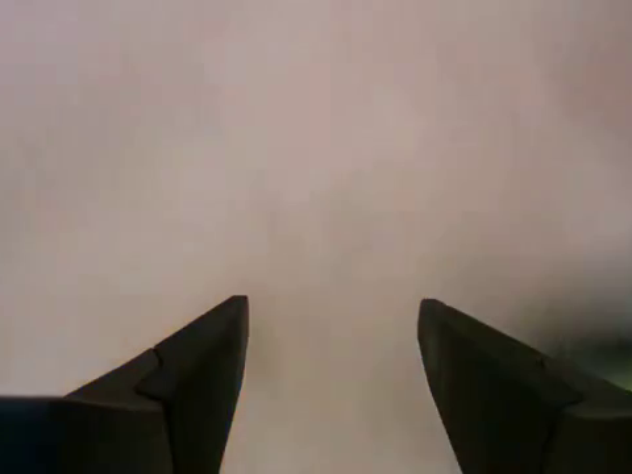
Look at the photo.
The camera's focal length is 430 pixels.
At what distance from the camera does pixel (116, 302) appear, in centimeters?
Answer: 18.0
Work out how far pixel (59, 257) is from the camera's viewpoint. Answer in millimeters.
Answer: 177
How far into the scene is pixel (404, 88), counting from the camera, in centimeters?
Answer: 20.7
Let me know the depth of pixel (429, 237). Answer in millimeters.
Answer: 207
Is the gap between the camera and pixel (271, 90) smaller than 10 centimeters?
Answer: no
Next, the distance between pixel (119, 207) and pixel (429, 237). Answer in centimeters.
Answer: 14.3
